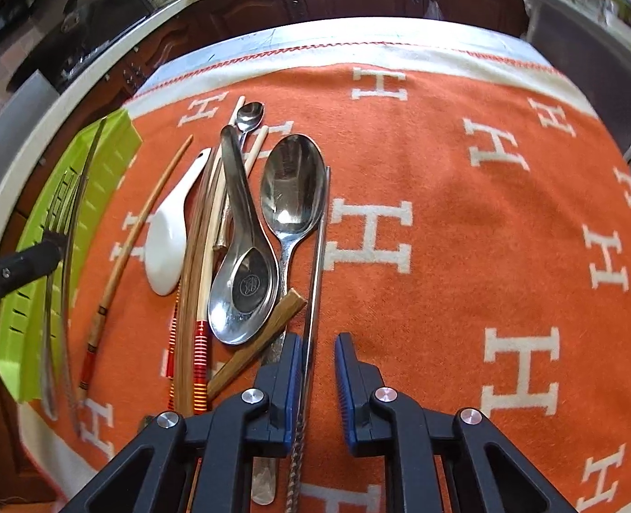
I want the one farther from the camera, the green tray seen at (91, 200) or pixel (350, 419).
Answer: green tray seen at (91, 200)
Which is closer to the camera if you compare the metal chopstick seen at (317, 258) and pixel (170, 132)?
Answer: metal chopstick seen at (317, 258)
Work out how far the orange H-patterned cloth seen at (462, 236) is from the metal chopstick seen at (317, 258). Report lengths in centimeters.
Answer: 8.1
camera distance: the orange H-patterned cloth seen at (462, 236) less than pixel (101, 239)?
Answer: yes
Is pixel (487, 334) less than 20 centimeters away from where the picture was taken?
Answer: yes
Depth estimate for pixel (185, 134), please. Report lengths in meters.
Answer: 0.230
